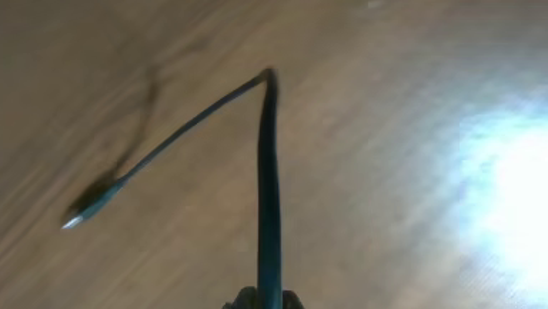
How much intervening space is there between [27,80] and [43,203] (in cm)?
8.4

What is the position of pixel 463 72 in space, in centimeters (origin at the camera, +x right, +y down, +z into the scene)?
(13.2, -5.7, 32.1)

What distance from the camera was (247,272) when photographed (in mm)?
328

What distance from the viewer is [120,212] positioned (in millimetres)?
320

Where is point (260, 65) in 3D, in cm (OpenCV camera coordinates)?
(-0.9, -6.1, 31.4)

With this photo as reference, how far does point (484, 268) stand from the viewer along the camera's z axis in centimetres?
33.5

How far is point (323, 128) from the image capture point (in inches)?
12.60

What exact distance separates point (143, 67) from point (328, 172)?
14.5cm

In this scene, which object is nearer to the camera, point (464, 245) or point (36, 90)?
point (36, 90)

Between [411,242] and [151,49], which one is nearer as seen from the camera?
[151,49]

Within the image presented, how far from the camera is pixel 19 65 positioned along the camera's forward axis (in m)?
0.308

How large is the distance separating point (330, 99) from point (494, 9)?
0.427 feet

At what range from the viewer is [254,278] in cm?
32.8

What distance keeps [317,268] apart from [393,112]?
0.121 meters

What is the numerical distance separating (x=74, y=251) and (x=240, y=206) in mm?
119

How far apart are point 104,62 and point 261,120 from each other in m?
0.113

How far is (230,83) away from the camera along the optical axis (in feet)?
1.033

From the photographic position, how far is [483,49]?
320 mm

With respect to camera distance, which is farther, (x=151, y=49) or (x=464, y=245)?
(x=464, y=245)

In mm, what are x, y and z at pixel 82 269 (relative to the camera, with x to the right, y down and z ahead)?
(-134, 80, 323)

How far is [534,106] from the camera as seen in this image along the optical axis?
32.5 cm
